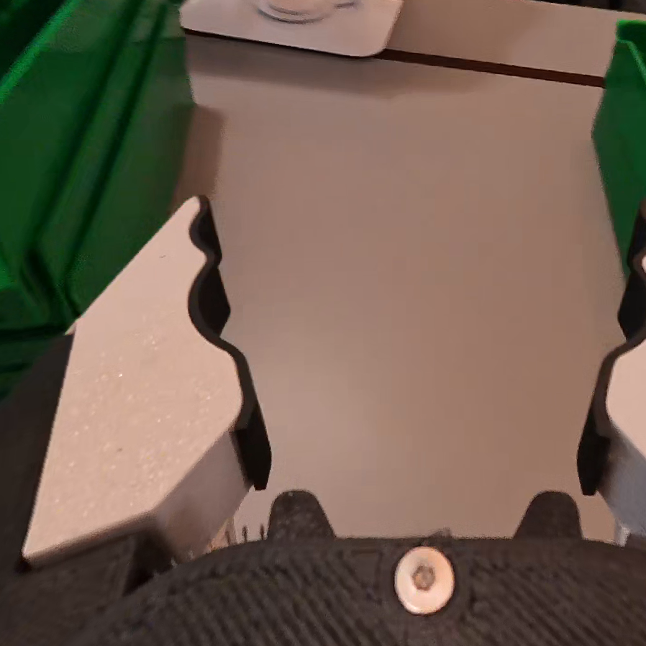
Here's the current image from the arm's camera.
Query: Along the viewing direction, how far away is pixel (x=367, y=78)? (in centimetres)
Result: Roughly 46.3 centimeters
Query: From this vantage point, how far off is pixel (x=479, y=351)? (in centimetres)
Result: Roughly 31.4 centimeters
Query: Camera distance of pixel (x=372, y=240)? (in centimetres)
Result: Roughly 36.4 centimeters
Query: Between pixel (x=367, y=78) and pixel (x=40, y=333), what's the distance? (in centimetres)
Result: Roughly 36.0 centimeters
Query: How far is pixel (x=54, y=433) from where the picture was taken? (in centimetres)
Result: Roughly 8.0 centimeters
